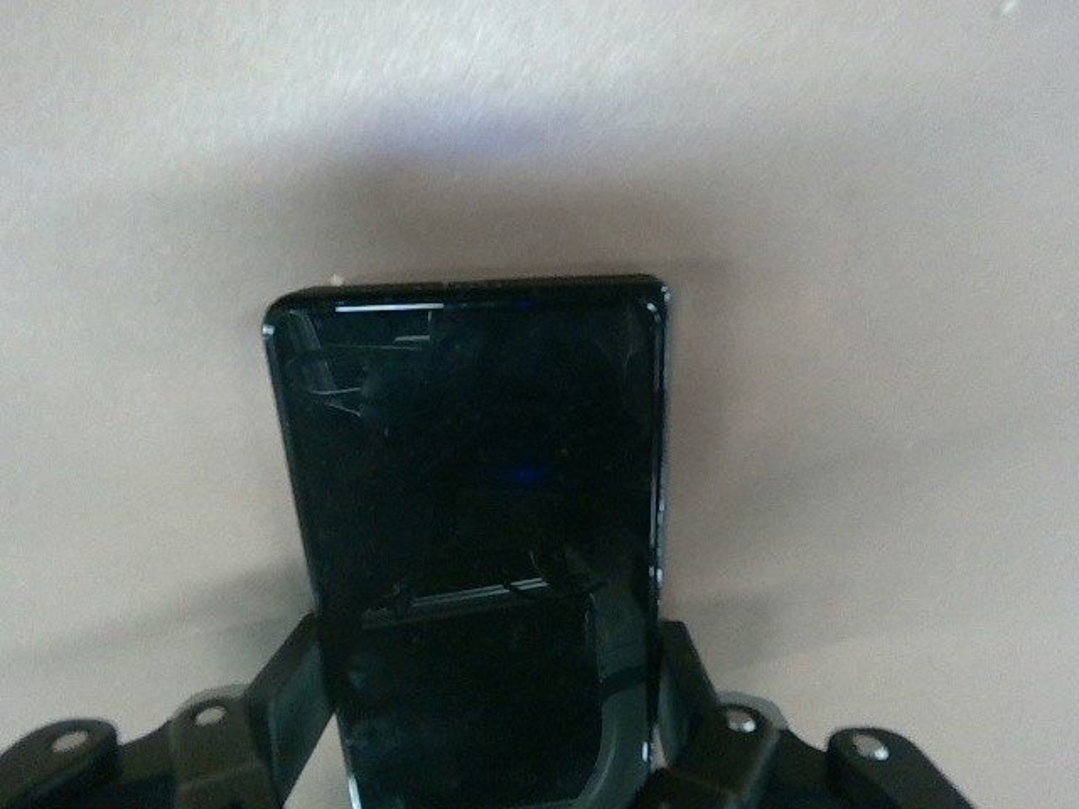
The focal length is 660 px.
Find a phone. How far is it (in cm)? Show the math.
Pixel: (474, 425)
Edge pixels: (304, 542), (660, 542)
Size in the image = 660 - 304 = 356 px
Real size ≈ 6.7 cm
Depth = focal length × real size / size in the image = 660 × 6.7 / 356 = 12.4 cm
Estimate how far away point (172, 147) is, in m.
0.111
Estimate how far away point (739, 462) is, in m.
0.136
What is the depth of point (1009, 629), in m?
0.153
